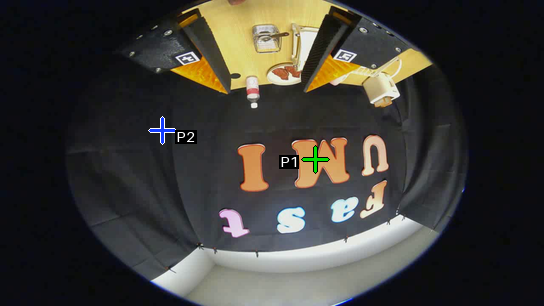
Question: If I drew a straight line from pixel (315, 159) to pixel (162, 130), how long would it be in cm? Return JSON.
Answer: {"result_cm": 96.0}

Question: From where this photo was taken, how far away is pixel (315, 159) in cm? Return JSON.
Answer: {"result_cm": 75.4}

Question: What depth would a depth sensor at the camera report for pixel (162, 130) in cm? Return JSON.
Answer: {"result_cm": 68.1}

